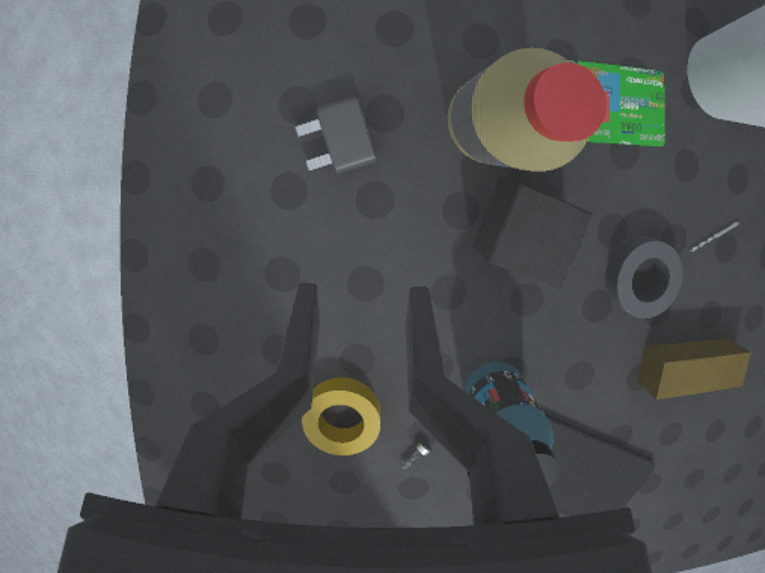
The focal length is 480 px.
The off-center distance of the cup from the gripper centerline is 219 mm to the right.
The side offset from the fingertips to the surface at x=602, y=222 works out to 158 mm to the right.
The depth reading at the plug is 281 mm.
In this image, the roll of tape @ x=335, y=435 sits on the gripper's left.
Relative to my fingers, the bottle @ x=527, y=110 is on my right.
